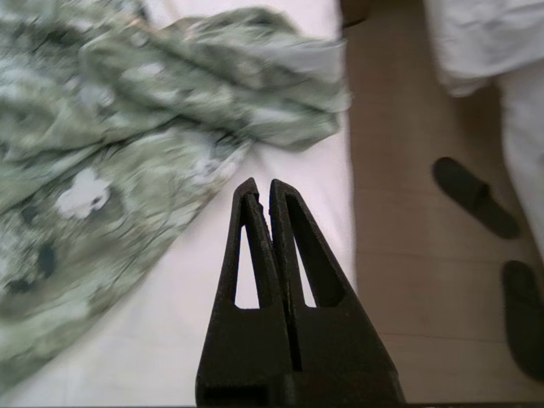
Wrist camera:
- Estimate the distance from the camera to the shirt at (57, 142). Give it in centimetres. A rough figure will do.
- Approximately 31 cm.
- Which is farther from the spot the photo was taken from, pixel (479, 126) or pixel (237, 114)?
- Pixel (479, 126).
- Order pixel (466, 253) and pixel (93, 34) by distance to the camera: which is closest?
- Pixel (93, 34).
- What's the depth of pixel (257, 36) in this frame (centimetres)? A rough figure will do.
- Approximately 36 cm.
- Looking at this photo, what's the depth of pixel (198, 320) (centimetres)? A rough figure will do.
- Approximately 28 cm.
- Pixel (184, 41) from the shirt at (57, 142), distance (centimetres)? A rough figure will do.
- Approximately 15 cm.
